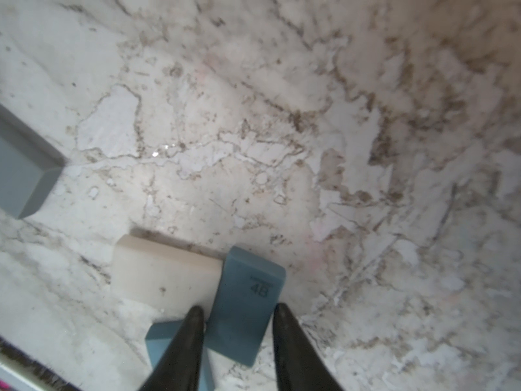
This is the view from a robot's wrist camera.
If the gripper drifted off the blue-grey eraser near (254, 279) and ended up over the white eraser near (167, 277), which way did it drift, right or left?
Left
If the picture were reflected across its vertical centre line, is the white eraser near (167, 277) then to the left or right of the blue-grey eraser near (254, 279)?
Right
